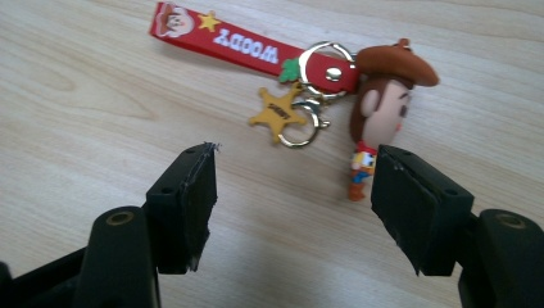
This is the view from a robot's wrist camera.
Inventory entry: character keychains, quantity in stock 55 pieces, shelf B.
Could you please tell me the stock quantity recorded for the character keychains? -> 55 pieces
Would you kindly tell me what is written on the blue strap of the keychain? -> The strap is actually red rather than blue, and it reads "WOODY".
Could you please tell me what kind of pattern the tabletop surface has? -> The tabletop has a light wood-grain pattern.
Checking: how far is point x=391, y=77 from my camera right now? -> 0.119 metres from the camera.
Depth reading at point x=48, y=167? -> It's roughly 0.152 metres from the lens.
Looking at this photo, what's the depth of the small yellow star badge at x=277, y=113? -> About 0.143 metres.
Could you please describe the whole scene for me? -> A keychain with a cowboy figure in a brown hat, a red strap and a yellow star charm lies on a light wooden surface. Two black gripper fingers reach in from the bottom of the view, one on the left and one on the right.
